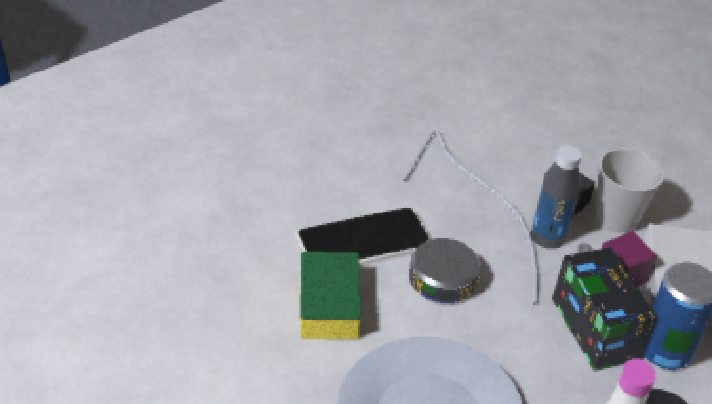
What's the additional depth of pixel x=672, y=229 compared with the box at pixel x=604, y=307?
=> approx. 0.18 m
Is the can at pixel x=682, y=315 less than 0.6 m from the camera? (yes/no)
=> no
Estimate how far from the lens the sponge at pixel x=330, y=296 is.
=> approx. 1.21 m
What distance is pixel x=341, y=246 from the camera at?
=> approx. 1.31 m
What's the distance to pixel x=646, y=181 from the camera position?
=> approx. 1.37 m
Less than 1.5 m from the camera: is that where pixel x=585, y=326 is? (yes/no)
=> yes
